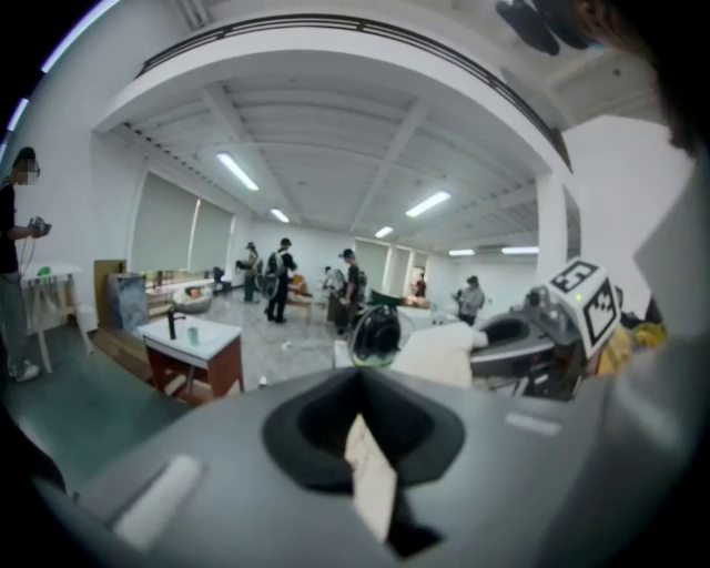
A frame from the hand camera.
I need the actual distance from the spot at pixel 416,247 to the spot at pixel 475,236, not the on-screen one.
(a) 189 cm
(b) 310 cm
a

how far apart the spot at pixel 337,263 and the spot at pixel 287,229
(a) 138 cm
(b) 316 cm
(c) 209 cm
c

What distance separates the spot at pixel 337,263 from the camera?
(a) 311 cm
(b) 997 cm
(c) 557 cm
c

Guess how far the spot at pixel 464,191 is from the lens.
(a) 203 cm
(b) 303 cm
a

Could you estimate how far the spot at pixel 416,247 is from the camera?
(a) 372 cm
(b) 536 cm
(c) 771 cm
b

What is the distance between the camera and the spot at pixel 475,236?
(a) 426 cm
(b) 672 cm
a

